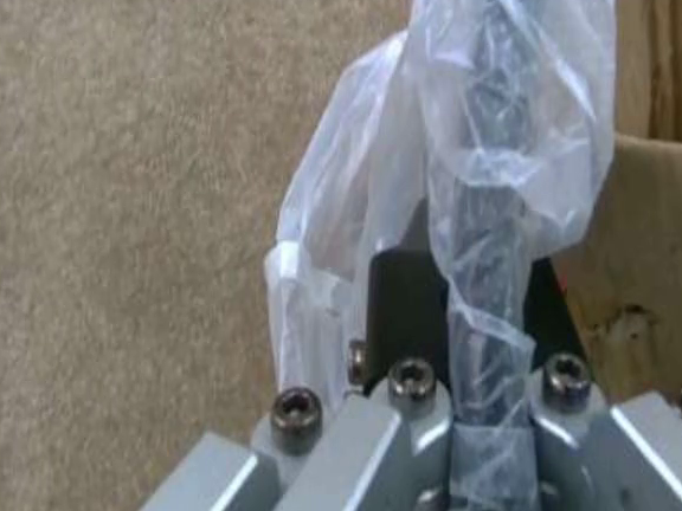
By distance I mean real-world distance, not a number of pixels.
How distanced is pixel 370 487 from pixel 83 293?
0.324 metres

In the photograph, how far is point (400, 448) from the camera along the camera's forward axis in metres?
0.089

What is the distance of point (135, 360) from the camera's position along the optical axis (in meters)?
0.355

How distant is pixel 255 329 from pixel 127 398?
0.078 m

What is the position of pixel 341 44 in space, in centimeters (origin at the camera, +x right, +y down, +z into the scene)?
(0.1, -11.6, 42.4)

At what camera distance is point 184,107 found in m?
0.402

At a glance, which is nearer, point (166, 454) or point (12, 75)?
point (166, 454)

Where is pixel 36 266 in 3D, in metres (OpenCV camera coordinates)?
(-0.183, 0.005, 0.366)

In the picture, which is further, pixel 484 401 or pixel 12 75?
pixel 12 75

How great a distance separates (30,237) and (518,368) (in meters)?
0.349

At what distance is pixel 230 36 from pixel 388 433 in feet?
1.214

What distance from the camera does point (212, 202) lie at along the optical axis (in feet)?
1.264

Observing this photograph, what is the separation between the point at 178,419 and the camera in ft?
1.138

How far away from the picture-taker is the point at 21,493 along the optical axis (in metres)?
0.331

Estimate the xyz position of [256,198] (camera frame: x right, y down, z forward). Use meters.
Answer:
(-0.055, -0.029, 0.389)

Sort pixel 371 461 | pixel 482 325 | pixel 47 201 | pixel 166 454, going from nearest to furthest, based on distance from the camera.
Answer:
pixel 371 461, pixel 482 325, pixel 166 454, pixel 47 201

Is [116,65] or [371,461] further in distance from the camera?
[116,65]

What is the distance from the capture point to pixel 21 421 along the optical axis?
341 mm

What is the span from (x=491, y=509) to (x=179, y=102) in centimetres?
35.1

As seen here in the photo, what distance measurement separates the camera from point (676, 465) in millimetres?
75

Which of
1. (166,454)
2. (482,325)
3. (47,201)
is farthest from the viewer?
(47,201)

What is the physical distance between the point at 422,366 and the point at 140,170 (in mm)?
323

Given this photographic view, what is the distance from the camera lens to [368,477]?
8.1 centimetres
